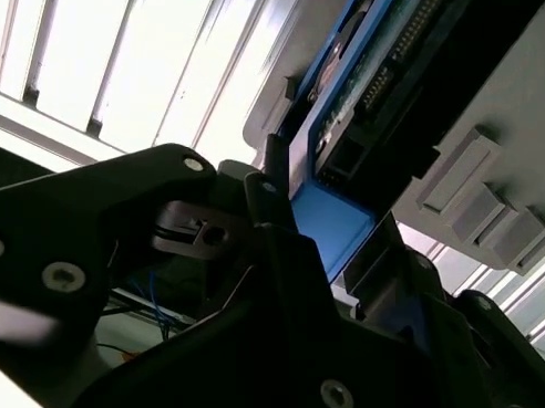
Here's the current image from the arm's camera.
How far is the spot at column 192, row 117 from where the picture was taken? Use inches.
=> 10.6 in
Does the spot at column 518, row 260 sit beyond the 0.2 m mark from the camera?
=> yep
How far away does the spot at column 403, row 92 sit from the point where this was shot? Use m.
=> 0.102 m
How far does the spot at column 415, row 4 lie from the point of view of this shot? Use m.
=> 0.098 m
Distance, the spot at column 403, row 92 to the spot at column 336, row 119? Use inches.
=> 1.0 in
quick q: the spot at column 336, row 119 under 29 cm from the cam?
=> yep
